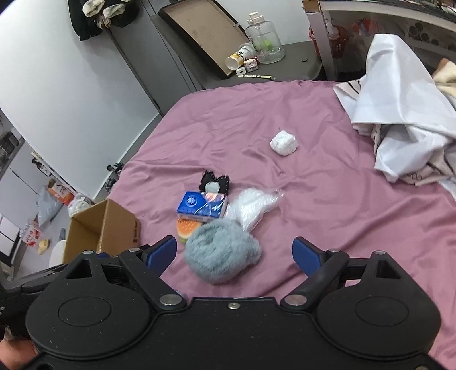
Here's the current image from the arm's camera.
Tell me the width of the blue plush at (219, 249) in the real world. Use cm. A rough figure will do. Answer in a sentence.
Side to side, the width of the blue plush at (219, 249) is about 8cm.
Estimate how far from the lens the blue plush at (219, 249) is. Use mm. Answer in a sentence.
The camera sees the blue plush at (219, 249) at a depth of 245mm.
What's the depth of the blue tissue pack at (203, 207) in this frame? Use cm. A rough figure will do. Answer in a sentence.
The blue tissue pack at (203, 207) has a depth from the camera of 33cm.
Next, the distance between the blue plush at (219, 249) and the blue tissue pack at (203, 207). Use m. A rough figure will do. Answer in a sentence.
Measured point to point, the blue plush at (219, 249) and the blue tissue pack at (203, 207) are 0.10m apart.
